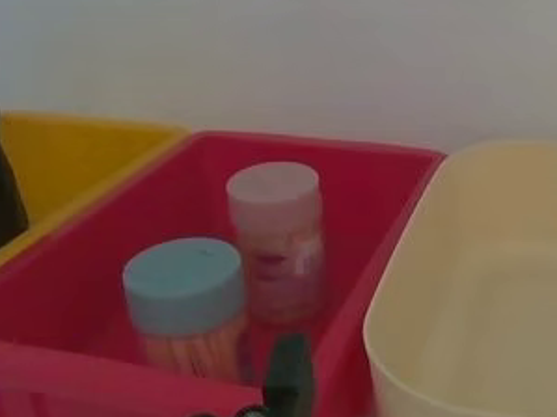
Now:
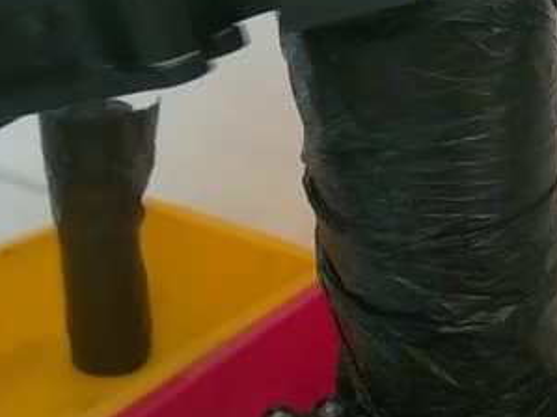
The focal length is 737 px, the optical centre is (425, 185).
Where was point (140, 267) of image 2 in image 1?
[4, 159]
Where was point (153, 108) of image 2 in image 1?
out of view
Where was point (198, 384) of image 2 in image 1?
[83, 228]
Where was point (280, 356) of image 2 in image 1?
[153, 207]
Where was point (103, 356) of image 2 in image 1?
out of view
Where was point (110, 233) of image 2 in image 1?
out of view
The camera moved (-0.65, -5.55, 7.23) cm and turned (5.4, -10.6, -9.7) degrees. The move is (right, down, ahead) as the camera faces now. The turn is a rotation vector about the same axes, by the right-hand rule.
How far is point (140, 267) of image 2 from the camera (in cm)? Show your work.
Same point in image 1: (4, 159)
Lens distortion: small
Without the rotation = (4, 159) rotated by (-5.4, 10.6, 9.7) degrees = (173, 174)
Disparity in y = 174 − 267 = -93 px
Pixels from centre = 174 − 185 = -11 px
Depth = (focal length × move down − pixels from centre × move ahead) ÷ disparity = (737 × (-5.55) − (-11) × 7.23) ÷ (-93) = (-4090.35 − (-79.53)) ÷ (-93) = -4010.82 ÷ (-93) = 43.1 cm
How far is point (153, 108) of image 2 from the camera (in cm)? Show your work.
Same point in image 1: out of view, so can't triangulate
Depth by eye ≈ 40.1 cm
